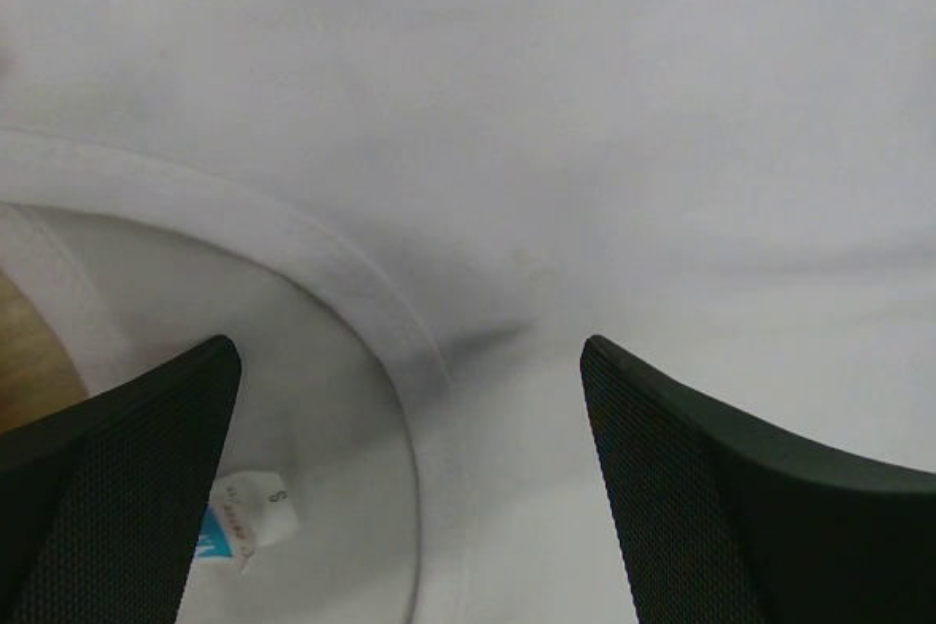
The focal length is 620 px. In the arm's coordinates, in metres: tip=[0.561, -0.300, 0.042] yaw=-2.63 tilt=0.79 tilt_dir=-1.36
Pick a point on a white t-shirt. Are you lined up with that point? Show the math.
White t-shirt: pixel (517, 118)
Going straight down, the gripper lands at: (391, 334)
Gap right in the picture ≈ 0.035 m
Gap up in the picture ≈ 0.056 m
Picture right, in the arm's axes = (cos(yaw), sin(yaw)) = (cos(-2.63), sin(-2.63)) = (-0.872, -0.490)
Picture up, in the arm's axes = (-sin(yaw), cos(yaw)) = (0.490, -0.872)
Move = gap right · picture right + gap up · picture up = 0.035 · (-0.872, -0.490) + 0.056 · (0.490, -0.872) = (-0.003, -0.066) m
Goal = tip + move = (0.561, -0.300) + (-0.003, -0.066) = (0.558, -0.366) m
Length of the move = √((-0.003)² + (-0.066)²) = 0.066 m
Lined up (within 0.02 m)? 0.066 ≥ 0.02, so no
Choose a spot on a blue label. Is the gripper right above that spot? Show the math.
Blue label: pixel (213, 546)
Going straight down, the gripper lands at: (391, 334)
Gap right in the picture ≈ -0.047 m
Gap up in the picture ≈ -0.054 m
Picture right, in the arm's axes = (cos(yaw), sin(yaw)) = (cos(-2.63), sin(-2.63)) = (-0.872, -0.490)
Picture up, in the arm's axes = (-sin(yaw), cos(yaw)) = (0.490, -0.872)
Move = gap right · picture right + gap up · picture up = -0.047 · (-0.872, -0.490) + (-0.054) · (0.490, -0.872) = (0.015, 0.070) m
Goal = tip + move = (0.561, -0.300) + (0.015, 0.070) = (0.576, -0.230) m
Length of the move = √(0.015² + 0.070²) = 0.072 m
Lined up (within 0.02 m)? 0.072 ≥ 0.02, so no
